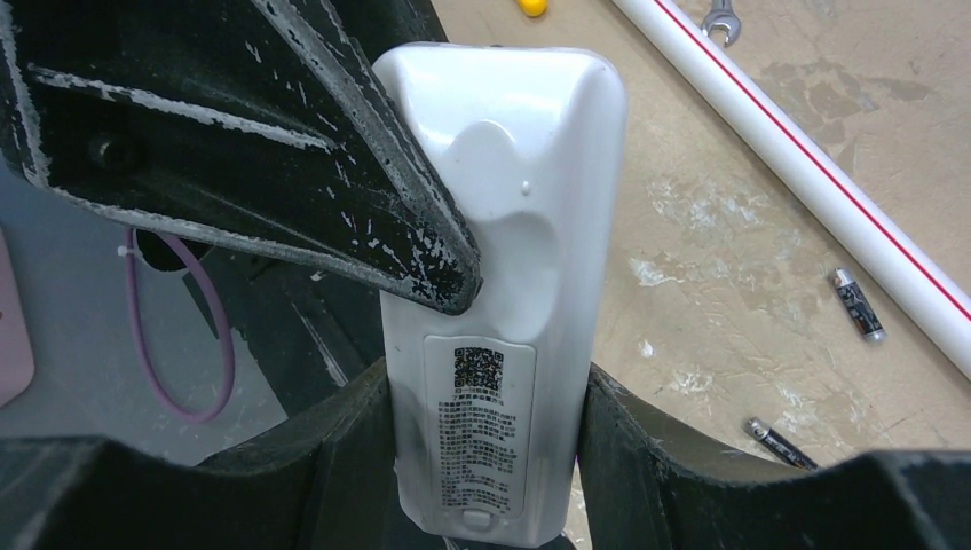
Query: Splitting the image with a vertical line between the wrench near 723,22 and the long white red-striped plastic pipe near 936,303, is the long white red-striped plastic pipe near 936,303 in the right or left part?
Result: right
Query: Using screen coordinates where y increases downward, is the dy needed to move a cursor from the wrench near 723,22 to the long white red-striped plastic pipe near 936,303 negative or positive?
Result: positive
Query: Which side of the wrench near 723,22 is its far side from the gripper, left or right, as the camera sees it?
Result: right
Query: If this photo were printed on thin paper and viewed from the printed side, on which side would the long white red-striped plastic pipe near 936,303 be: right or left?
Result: right
